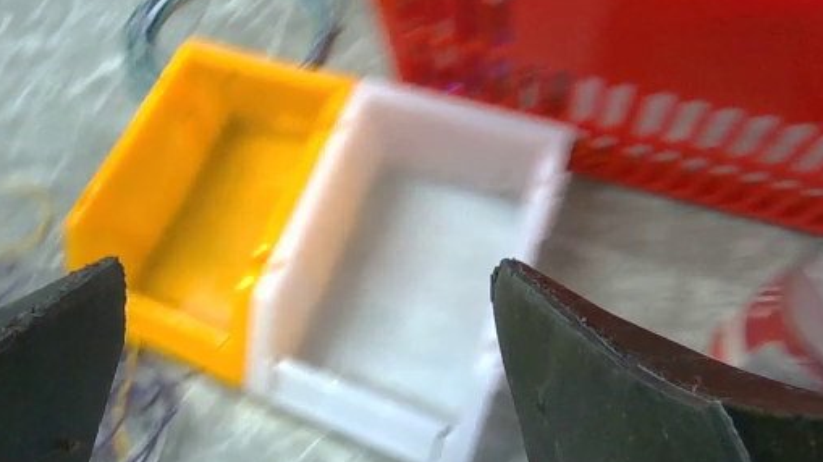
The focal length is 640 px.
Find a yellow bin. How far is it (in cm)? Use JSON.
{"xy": [191, 199], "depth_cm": 43.4}
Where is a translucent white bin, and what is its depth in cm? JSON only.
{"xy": [432, 186], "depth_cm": 41.1}
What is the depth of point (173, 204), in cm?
42.5
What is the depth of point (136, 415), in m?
0.37
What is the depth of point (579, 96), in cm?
32.3
